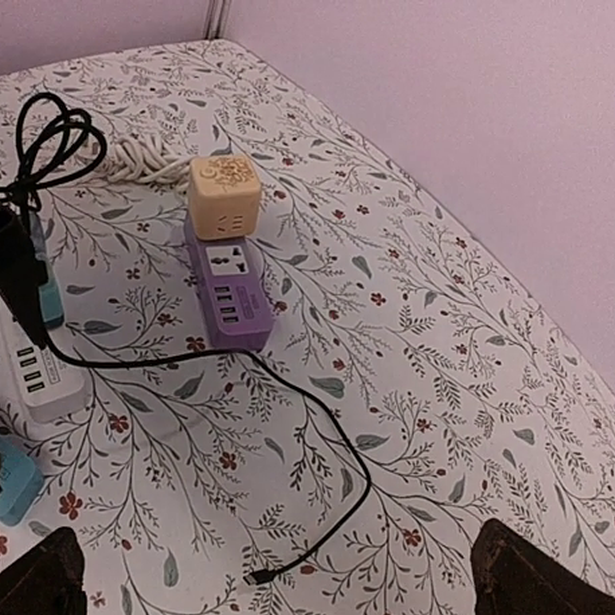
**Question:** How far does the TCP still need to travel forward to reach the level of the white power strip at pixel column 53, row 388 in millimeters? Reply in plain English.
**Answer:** Approx. 190 mm.

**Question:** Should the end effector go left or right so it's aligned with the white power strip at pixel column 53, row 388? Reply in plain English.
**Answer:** Hmm, left.

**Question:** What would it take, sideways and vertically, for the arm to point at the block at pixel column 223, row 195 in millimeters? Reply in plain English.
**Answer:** Roughly 40 mm to the left and 26 mm up.

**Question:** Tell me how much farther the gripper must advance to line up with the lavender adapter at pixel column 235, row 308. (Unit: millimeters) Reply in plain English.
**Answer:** That'd be 287 mm.

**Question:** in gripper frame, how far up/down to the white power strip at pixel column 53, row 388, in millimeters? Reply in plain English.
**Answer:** In the gripper's own frame, the vertical correction needed to align with the white power strip at pixel column 53, row 388 is 83 mm down.

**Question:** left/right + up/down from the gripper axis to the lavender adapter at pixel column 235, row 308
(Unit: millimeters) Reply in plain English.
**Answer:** In the gripper's own frame, pointing the fingers straight at the lavender adapter at pixel column 235, row 308 calls for a shift of 30 mm to the left and 63 mm down.

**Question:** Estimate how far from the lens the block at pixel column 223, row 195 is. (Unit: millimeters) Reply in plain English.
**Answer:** Close to 371 mm.

